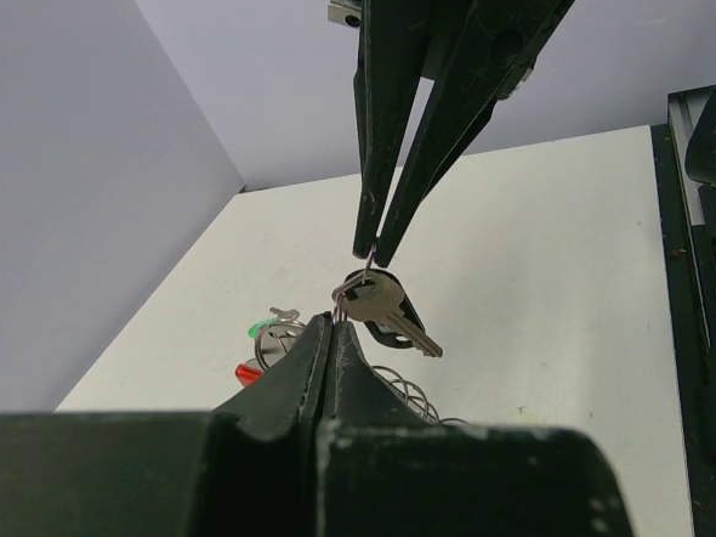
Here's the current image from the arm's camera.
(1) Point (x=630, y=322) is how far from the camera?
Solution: 0.404 metres
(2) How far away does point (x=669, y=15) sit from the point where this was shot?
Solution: 0.558 metres
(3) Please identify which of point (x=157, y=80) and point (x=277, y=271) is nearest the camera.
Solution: Point (x=277, y=271)
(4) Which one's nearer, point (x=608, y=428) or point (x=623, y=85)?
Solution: Point (x=608, y=428)
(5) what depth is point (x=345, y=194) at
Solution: 0.764 metres
